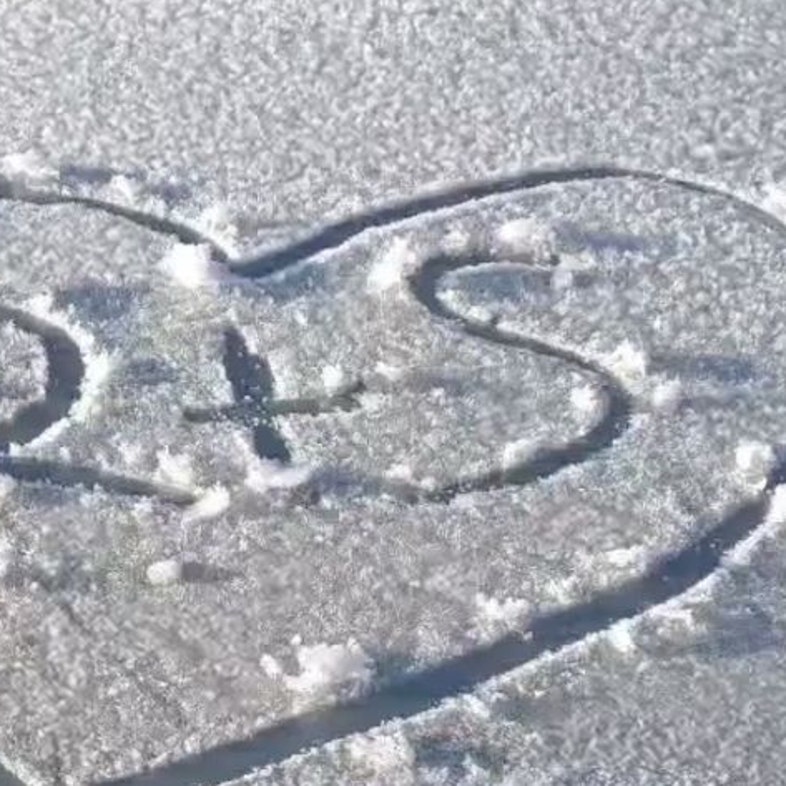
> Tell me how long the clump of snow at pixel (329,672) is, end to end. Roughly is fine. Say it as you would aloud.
four centimetres
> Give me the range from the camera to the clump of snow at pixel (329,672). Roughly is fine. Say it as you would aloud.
one hundred thirty centimetres
